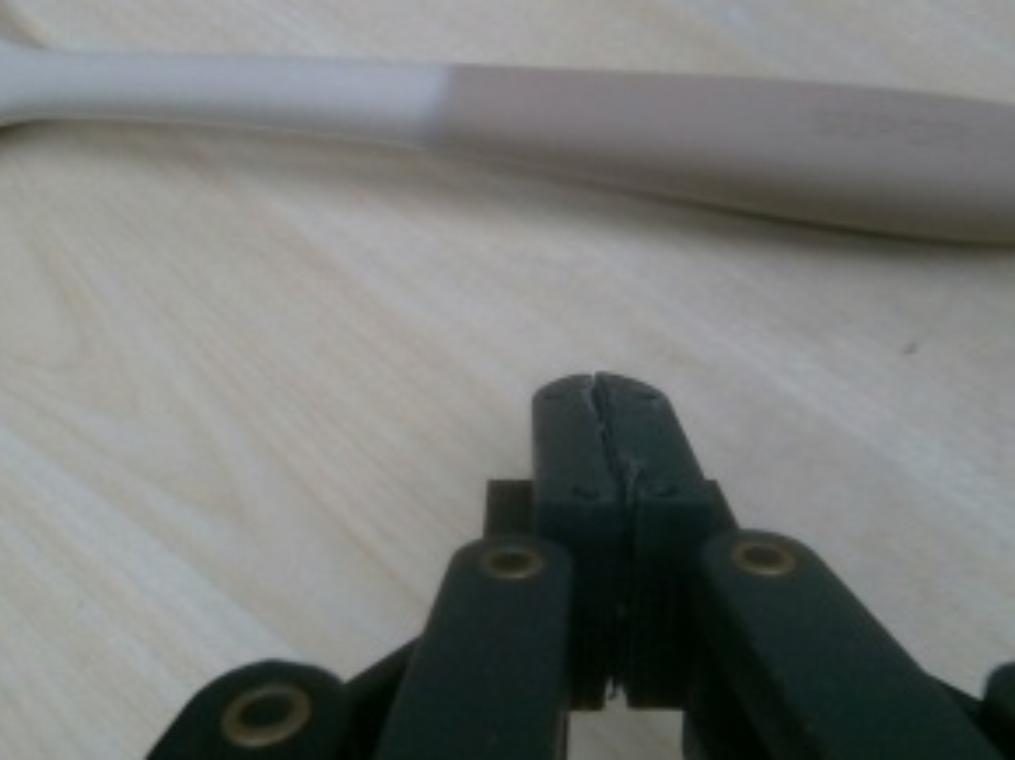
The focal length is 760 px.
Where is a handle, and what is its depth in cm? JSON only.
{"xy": [887, 162], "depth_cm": 12.8}
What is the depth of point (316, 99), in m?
0.15
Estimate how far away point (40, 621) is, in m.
0.15
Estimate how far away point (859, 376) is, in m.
0.14
